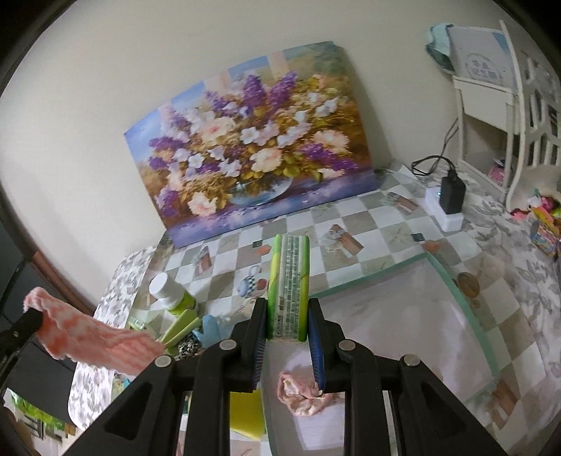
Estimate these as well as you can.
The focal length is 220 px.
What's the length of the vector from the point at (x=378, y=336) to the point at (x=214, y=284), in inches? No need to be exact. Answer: Going straight from the point at (x=378, y=336) to the point at (x=214, y=284) covers 13 inches.
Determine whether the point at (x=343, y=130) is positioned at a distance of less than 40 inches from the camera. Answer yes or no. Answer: Yes
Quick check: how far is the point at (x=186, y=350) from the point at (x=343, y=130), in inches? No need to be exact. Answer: The segment joining the point at (x=186, y=350) and the point at (x=343, y=130) has a length of 21 inches.
